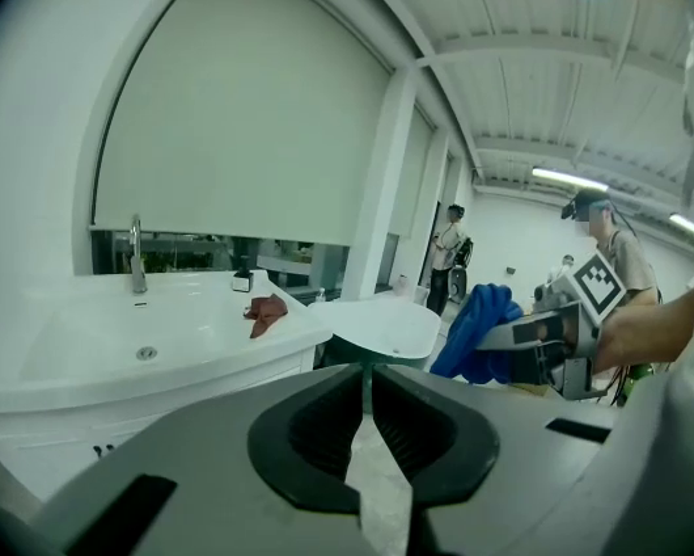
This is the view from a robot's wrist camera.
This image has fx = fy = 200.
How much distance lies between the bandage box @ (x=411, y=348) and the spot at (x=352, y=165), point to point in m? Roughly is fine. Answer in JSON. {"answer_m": null}
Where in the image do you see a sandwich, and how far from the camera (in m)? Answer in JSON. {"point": null, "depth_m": null}
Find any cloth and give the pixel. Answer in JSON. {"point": [472, 332]}
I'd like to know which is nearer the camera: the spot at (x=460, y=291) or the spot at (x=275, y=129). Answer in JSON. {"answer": "spot at (x=275, y=129)"}
